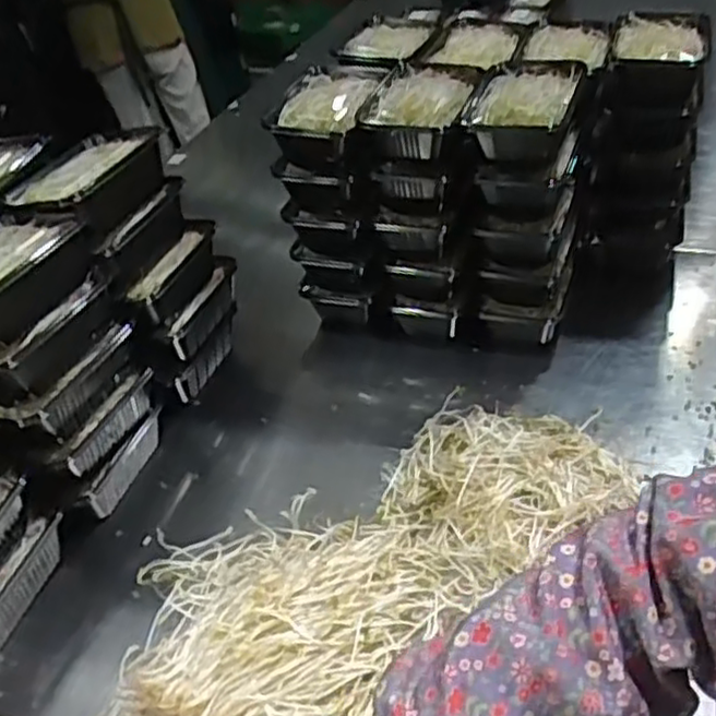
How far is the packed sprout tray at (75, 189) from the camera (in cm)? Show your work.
Endpoints: (26, 217), (154, 128)
Real size ≈ 17.9 cm
Apparent size = √((154 − 26)² + (217 − 128)²) = 156 px
Focal length ≈ 760 px
Depth = focal length × real size / apparent size = 760 × 17.9 / 156 = 87.2 cm
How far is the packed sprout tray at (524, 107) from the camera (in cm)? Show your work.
Endpoints: (462, 115), (574, 115)
Real size ≈ 13.2 cm
Apparent size = 574 − 462 = 112 px
Depth = focal length × real size / apparent size = 760 × 13.2 / 112 = 89.6 cm
